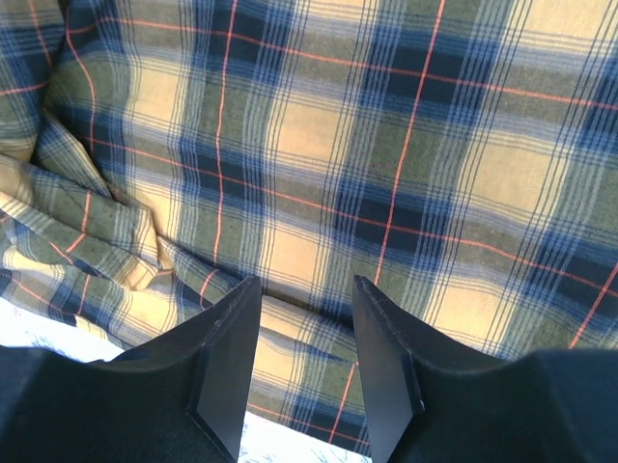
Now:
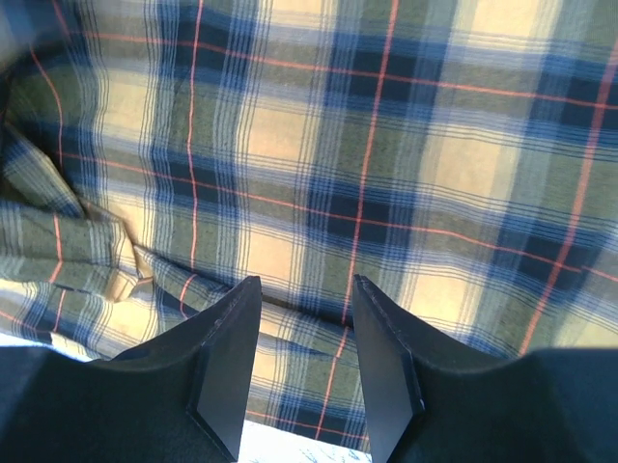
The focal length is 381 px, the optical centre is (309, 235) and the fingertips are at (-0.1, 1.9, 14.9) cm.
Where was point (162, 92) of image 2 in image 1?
[194, 82]
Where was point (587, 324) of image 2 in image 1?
out of view
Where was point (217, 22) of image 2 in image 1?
[254, 11]
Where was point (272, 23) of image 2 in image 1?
[310, 13]
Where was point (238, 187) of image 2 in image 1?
[266, 184]
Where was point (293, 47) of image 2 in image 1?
[330, 40]
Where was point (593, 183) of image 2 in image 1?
out of view
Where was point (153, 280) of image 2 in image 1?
[173, 273]
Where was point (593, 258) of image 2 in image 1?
out of view
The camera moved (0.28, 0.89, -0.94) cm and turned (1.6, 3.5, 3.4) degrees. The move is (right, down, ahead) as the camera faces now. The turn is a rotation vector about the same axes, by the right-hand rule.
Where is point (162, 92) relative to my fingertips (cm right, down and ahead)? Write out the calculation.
Same point in image 1: (194, 82)
Lens distortion: small
Without the rotation = (194, 82) rotated by (-1.6, -3.5, -3.4) degrees = (161, 99)
Shift in y = 99 - 92 = 7 px, too small to triangulate
Estimated depth: about 28.6 cm
Right of the camera: about -11.1 cm
Down from the camera: about -10.9 cm
Offset = (right, down, depth) - fingertips = (-11.1, -10.9, 28.6) - (-0.1, 1.9, 14.9) = (-11.0, -12.8, 13.7) cm
Between the fingers? no
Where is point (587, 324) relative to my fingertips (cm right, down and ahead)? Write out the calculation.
Same point in image 1: out of view, so can't triangulate
Estimated depth: about 24.0 cm
Right of the camera: about 17.8 cm
Down from the camera: about 5.7 cm
Offset = (right, down, depth) - fingertips = (17.8, 5.7, 24.0) - (-0.1, 1.9, 14.9) = (17.9, 3.8, 9.1) cm
Between the fingers? no
